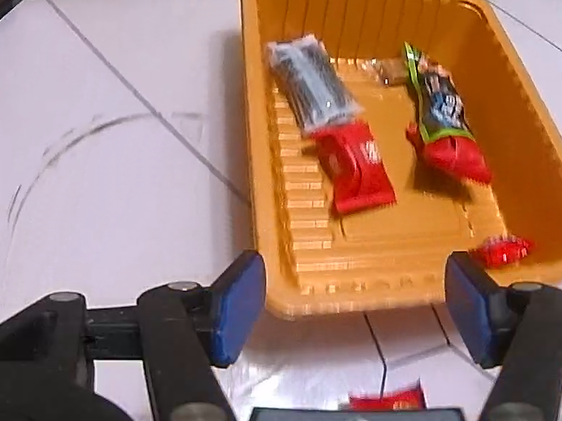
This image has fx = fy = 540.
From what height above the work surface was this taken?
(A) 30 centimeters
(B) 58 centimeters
A
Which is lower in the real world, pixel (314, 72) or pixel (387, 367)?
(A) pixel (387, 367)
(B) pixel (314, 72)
A
